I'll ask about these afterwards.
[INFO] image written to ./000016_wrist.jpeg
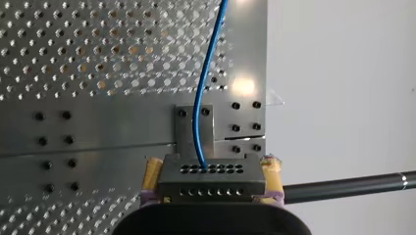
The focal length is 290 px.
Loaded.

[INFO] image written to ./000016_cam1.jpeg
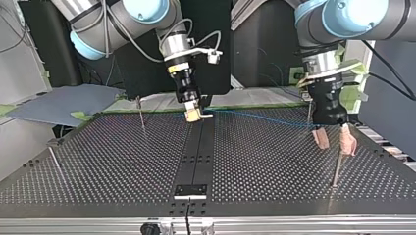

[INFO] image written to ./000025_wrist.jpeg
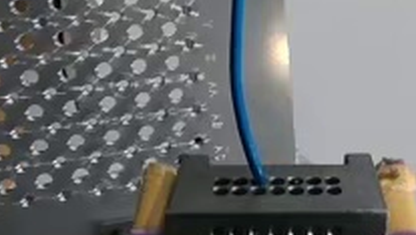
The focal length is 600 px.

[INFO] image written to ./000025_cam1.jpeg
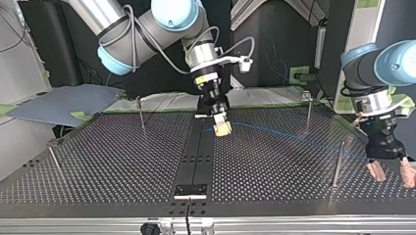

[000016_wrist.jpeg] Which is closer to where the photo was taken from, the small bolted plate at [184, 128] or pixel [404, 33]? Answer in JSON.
{"result": "small bolted plate at [184, 128]"}

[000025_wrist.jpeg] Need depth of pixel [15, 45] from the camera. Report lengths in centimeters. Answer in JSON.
{"result_cm": 35.0}

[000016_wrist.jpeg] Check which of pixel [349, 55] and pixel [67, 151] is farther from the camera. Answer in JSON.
{"result": "pixel [349, 55]"}

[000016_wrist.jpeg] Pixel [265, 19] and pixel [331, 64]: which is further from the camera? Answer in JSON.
{"result": "pixel [331, 64]"}

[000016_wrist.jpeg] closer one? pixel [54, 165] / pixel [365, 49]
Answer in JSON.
{"result": "pixel [54, 165]"}

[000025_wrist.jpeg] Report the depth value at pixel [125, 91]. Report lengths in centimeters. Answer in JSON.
{"result_cm": 36.4}

